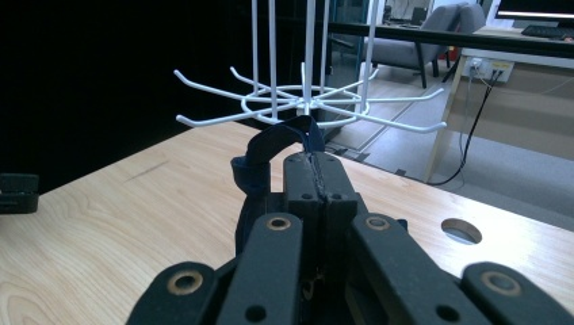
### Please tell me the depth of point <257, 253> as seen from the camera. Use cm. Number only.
6.2

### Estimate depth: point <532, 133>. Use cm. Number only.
122.8

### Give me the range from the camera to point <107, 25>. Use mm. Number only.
1004

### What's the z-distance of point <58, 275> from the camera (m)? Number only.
0.333

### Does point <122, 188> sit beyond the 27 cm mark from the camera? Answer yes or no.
yes

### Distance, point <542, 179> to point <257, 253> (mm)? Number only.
2144

